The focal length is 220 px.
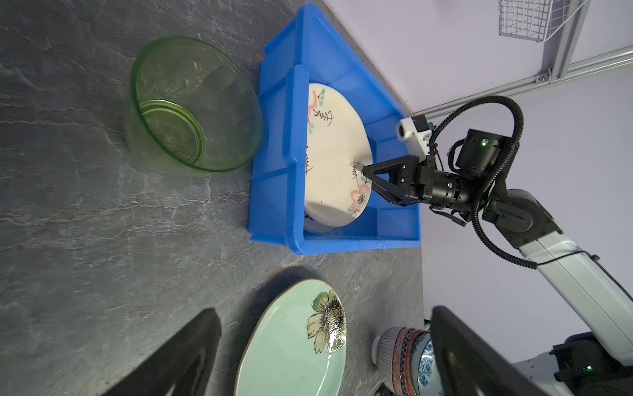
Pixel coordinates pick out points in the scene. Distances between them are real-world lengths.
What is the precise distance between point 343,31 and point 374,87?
225 millimetres

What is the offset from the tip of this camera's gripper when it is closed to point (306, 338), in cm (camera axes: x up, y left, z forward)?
(-13.9, 1.9, 22.2)

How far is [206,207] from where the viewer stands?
0.232 meters

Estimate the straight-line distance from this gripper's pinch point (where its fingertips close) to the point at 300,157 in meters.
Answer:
0.139

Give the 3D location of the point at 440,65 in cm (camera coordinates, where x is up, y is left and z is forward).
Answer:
(34.5, -34.4, 64.1)

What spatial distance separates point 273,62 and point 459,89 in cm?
72.9

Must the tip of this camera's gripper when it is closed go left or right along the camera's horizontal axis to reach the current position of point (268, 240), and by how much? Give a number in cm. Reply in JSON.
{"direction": "left", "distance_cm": 5.3}

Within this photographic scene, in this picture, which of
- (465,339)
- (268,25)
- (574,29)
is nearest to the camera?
(465,339)

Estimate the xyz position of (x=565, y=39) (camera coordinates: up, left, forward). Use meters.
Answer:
(0.340, -0.575, 0.523)

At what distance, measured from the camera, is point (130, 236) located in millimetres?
184

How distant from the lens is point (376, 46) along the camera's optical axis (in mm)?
575

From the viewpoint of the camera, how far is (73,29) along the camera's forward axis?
0.552 ft

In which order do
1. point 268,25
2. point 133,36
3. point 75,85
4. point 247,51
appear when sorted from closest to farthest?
point 75,85 < point 133,36 < point 247,51 < point 268,25

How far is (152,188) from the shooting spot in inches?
7.79

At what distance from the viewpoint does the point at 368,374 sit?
17.79 inches

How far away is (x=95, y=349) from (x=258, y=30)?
35.2 cm

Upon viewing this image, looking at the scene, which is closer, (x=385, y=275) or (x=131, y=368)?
(x=131, y=368)

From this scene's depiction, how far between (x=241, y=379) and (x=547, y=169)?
88.6 cm

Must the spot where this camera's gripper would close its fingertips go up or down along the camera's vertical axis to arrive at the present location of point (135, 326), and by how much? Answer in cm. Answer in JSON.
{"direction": "down", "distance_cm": 5.0}

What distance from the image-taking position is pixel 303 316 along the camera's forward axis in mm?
314

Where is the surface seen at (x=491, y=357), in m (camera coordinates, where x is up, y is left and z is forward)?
(-0.046, -0.051, 0.067)

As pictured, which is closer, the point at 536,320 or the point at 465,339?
the point at 465,339

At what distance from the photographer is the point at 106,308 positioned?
17.0 centimetres

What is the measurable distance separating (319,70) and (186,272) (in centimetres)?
28.3

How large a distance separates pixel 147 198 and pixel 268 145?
0.399 ft

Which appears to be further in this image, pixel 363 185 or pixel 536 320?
pixel 536 320

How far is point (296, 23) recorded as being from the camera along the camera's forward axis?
23.5 cm
